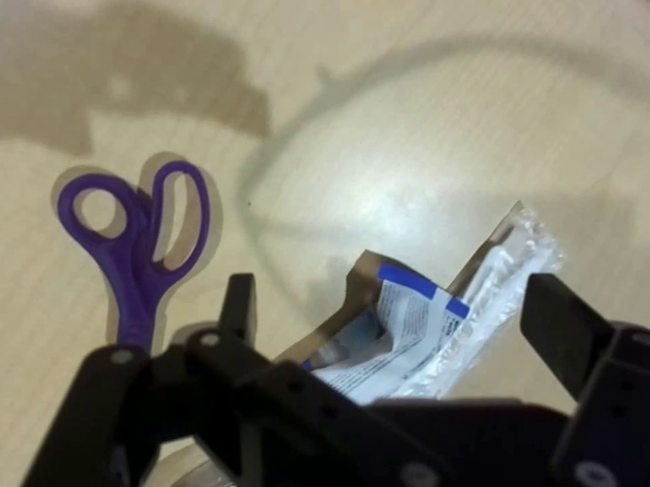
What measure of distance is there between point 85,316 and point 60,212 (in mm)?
59

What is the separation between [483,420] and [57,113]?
229 mm

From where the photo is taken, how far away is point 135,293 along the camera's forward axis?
26.5cm

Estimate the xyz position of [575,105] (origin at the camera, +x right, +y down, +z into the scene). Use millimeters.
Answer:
(149, -83, 306)

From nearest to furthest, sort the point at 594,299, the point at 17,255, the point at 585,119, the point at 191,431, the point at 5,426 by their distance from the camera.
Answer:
the point at 191,431 < the point at 17,255 < the point at 5,426 < the point at 585,119 < the point at 594,299

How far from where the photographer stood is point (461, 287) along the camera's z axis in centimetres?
31.7

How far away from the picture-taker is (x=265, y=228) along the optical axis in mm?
278

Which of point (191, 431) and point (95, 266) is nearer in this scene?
point (191, 431)

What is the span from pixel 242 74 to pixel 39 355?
0.613ft

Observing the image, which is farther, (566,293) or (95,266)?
(95,266)

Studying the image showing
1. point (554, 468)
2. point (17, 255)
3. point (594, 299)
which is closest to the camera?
point (554, 468)

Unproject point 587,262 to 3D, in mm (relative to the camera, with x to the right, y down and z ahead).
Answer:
(176, 13, 344)

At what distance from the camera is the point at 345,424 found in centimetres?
8.2

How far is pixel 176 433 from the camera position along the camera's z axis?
4.47 inches

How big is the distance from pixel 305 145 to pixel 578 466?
220mm

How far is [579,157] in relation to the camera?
31.8 centimetres

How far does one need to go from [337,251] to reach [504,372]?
0.510ft

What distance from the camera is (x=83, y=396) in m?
0.092

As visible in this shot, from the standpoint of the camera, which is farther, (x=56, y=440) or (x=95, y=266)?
(x=95, y=266)

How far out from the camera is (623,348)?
117 millimetres

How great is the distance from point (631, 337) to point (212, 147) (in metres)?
0.202

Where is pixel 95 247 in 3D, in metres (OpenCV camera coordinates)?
(-0.120, 0.002, 0.254)

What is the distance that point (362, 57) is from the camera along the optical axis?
0.865ft
